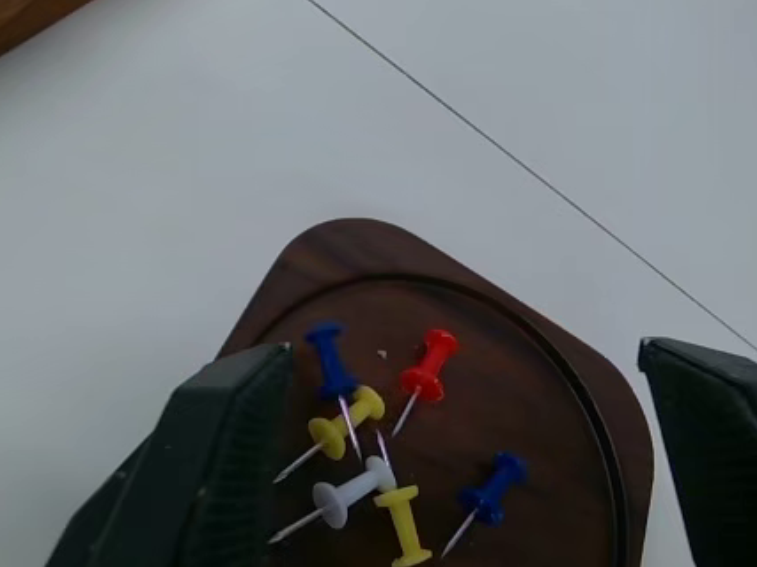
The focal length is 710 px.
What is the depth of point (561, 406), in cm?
18.4
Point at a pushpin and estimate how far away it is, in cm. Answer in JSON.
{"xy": [483, 504], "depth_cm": 16.1}
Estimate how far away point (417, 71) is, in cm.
21.9
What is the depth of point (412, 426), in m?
0.165
